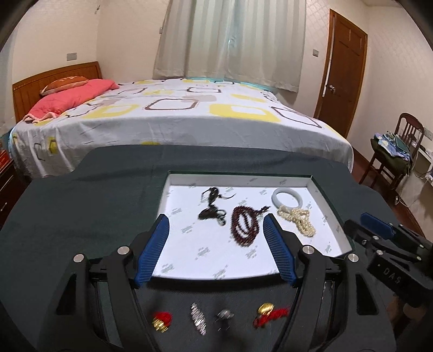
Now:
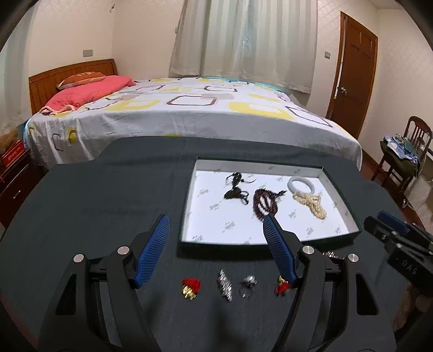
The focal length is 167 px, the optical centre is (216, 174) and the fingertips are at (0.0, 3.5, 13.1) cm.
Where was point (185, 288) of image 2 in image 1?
[156, 321]
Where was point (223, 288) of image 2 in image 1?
[196, 322]
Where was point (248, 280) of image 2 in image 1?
[223, 314]
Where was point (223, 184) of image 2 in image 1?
[198, 201]
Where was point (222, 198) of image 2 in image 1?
[196, 218]
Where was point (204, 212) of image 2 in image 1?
[176, 236]
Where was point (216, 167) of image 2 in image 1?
[191, 181]
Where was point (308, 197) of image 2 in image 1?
[295, 213]
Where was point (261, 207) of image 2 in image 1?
[239, 229]
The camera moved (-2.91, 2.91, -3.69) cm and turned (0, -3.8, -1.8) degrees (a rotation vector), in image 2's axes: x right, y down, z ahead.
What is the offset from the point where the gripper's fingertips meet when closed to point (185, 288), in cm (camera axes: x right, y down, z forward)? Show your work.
Same point in image 1: (156, 321)
Lens distortion: too large to triangulate
Depth ≈ 17.1 cm
Right of the camera ≈ -3.9 cm
Down from the camera ≈ 14.2 cm
From the fingertips = (right, down, depth) - fingertips = (-3.9, 14.2, 17.1) - (0.0, 3.5, 13.1) = (-3.9, 10.7, 4.0) cm
Would closing now pinch that exact spot? no
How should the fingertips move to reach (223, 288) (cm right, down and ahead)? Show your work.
Same point in image 1: (196, 322)
Lens distortion: too large to triangulate
Depth ≈ 17.3 cm
Right of the camera ≈ 0.8 cm
Down from the camera ≈ 14.2 cm
From the fingertips = (right, down, depth) - fingertips = (0.8, 14.2, 17.3) - (0.0, 3.5, 13.1) = (0.8, 10.7, 4.2) cm
Would closing now pinch that exact spot? no
